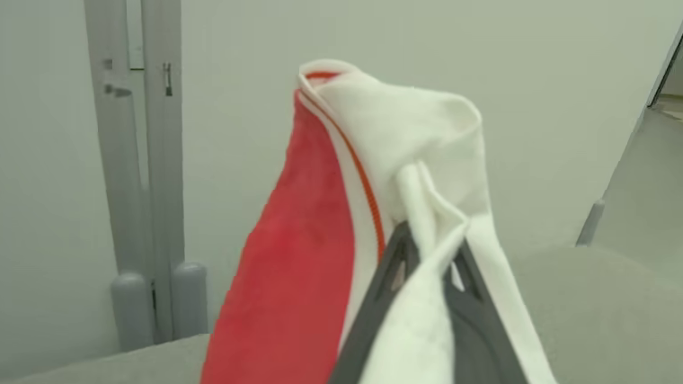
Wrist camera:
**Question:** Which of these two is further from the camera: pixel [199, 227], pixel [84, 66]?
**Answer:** Pixel [199, 227].

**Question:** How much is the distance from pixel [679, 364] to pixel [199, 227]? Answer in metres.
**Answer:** Somewhere around 0.57 metres.

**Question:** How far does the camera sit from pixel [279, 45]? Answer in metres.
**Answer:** The depth is 0.53 metres.

